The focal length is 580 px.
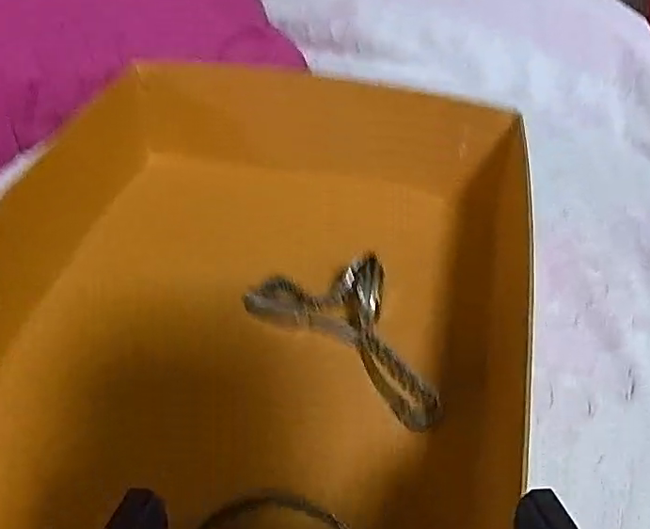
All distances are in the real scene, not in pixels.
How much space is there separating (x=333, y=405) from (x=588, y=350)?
0.117m

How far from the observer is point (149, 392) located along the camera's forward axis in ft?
0.664

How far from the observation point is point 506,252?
220mm

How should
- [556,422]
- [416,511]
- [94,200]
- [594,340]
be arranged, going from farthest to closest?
1. [94,200]
2. [594,340]
3. [556,422]
4. [416,511]

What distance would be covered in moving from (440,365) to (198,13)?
1.008ft

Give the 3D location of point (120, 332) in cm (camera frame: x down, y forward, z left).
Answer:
(2.6, 22.3, 8.3)

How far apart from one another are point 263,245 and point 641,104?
1.195ft

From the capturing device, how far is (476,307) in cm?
23.8

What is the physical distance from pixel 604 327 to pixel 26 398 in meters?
0.249

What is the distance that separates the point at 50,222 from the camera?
9.21 inches

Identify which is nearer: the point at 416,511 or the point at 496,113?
the point at 416,511

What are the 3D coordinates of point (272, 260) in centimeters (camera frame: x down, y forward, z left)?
(-0.2, 25.6, 2.3)

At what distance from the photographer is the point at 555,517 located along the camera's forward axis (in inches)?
3.53

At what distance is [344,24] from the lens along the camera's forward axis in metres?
0.506

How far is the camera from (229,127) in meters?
0.290

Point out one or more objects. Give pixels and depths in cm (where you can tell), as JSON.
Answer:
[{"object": "open orange box", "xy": [111, 304], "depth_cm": 23.3}, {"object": "silver chain", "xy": [338, 332]}]

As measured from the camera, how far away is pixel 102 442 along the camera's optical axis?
18.6 centimetres

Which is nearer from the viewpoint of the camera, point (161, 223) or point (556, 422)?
point (556, 422)
